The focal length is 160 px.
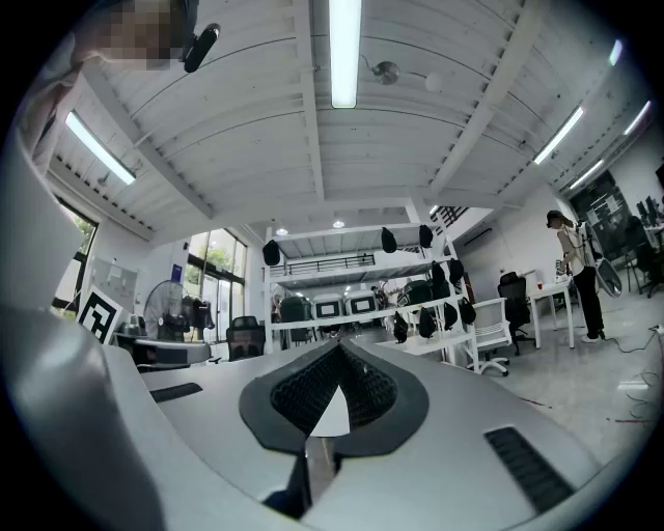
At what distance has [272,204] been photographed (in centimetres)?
231.6

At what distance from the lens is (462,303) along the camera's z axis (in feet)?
4.32

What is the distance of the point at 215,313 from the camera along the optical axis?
14.336 ft

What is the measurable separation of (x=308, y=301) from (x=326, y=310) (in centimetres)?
22.7

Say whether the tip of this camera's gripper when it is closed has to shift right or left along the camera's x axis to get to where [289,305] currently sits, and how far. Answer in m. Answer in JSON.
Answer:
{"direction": "left", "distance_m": 0.473}

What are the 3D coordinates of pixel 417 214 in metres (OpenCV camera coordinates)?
(1.214, -0.776, 2.199)

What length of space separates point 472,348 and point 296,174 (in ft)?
9.87

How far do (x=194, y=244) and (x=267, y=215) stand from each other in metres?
3.38

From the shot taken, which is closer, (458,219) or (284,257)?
(284,257)

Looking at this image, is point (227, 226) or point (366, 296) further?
point (227, 226)

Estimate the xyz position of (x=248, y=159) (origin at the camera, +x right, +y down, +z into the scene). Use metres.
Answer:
(-1.125, -1.320, 1.583)

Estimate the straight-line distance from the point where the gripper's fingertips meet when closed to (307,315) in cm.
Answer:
147.8

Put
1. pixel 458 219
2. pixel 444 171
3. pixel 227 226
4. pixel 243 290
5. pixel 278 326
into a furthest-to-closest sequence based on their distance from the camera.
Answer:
1. pixel 243 290
2. pixel 458 219
3. pixel 227 226
4. pixel 444 171
5. pixel 278 326

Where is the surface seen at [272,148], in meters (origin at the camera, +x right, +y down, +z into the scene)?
(-0.783, -1.373, 1.527)

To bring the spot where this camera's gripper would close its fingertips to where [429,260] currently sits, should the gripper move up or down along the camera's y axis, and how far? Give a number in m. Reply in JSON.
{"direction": "up", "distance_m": 0.091}

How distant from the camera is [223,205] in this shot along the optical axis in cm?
223.3

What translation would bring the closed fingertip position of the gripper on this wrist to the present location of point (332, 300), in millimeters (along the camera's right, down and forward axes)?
(-51, 296, 1397)

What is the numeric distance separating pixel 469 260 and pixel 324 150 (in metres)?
5.42

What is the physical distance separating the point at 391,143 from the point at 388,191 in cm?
81.1

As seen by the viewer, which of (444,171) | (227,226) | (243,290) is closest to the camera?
(444,171)

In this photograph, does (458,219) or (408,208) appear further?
(458,219)

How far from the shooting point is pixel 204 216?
6.976ft

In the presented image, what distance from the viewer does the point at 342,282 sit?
194.1 cm

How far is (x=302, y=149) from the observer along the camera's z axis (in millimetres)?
1614

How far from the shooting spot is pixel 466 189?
2.42 metres

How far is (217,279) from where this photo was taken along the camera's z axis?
15.452 ft

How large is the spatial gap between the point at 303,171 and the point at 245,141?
83.3 centimetres
